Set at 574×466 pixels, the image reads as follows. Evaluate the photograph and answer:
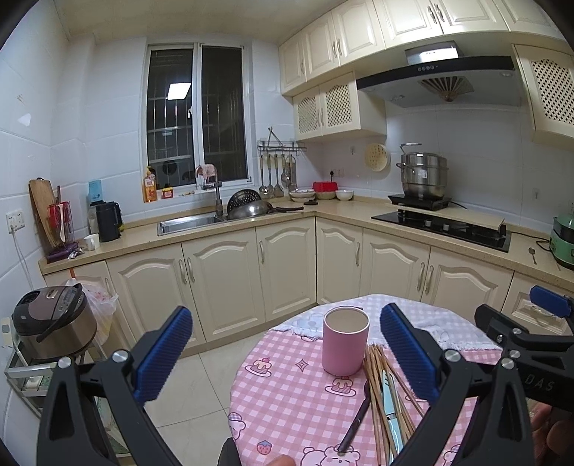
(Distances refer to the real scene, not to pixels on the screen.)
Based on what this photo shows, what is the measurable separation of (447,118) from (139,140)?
6.804ft

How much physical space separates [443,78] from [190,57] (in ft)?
6.06

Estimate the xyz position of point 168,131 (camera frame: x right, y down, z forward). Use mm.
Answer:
(-905, -789, 1477)

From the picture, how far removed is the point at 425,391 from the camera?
0.190ft

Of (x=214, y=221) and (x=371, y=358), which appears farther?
(x=214, y=221)

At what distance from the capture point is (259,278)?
1382mm

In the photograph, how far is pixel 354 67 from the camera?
117.1 cm

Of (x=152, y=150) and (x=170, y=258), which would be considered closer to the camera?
(x=170, y=258)

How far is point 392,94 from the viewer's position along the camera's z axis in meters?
1.10

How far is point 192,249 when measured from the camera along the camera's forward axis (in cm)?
113.3

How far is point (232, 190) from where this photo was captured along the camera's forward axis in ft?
5.92

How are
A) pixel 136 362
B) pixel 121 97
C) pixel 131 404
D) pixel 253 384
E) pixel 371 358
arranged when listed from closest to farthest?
pixel 131 404 → pixel 136 362 → pixel 253 384 → pixel 371 358 → pixel 121 97

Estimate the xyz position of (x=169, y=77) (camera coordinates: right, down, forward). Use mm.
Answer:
(-936, -1265, 1351)

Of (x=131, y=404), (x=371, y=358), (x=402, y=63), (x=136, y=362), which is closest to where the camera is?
(x=131, y=404)

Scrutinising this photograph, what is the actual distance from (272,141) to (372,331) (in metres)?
1.74

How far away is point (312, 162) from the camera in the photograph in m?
2.10

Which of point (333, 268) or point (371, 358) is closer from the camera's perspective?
point (371, 358)

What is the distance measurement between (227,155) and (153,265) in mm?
1118

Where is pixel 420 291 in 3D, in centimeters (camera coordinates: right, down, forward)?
(62.6, 26.7, 92.3)

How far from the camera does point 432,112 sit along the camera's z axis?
1.13 metres

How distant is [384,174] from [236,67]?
155.7cm

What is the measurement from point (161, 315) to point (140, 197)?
2.800 feet

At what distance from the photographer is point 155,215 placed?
1.49m
